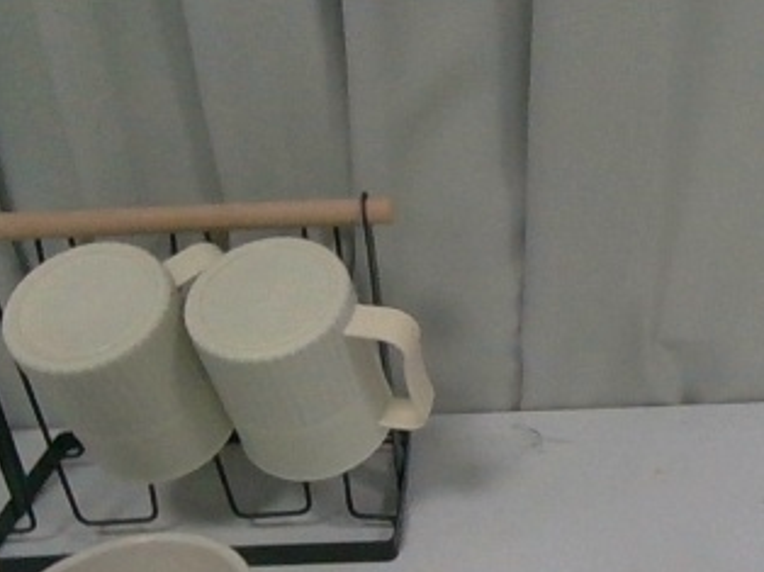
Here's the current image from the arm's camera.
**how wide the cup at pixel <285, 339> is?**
The cup at pixel <285, 339>: about 8.1cm.

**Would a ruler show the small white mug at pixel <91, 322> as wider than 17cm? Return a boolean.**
False

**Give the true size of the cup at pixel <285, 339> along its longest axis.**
Looks like 11.7cm.

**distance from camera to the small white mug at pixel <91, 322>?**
I'd estimate 41.9cm.

